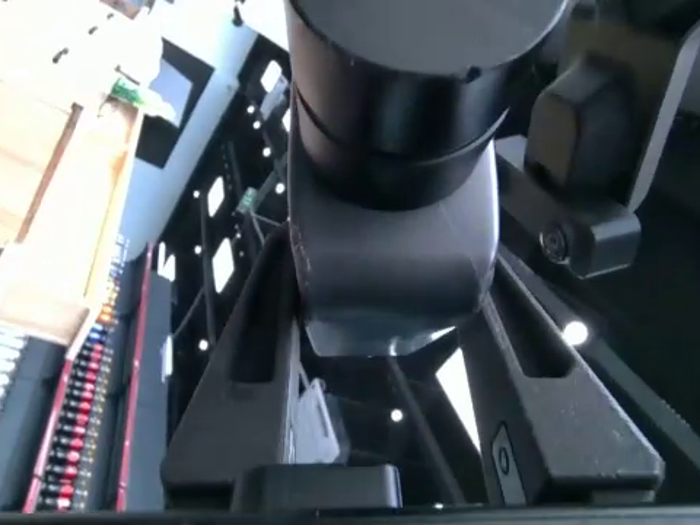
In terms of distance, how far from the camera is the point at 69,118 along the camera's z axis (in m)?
0.842

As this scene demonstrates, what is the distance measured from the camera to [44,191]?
85.2 cm

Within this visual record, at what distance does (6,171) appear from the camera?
84.4 centimetres

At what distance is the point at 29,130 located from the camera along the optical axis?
82.6 cm

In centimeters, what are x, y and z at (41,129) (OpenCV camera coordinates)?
(-55.9, -24.2, 83.2)

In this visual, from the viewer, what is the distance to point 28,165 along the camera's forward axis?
0.854 metres

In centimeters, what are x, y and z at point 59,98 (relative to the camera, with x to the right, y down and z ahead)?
(-51.9, -29.3, 82.0)

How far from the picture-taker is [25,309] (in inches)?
39.24

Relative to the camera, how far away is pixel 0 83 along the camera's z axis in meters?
0.776

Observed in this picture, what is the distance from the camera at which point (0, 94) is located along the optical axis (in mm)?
783

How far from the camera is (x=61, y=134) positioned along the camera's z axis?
84.9 cm
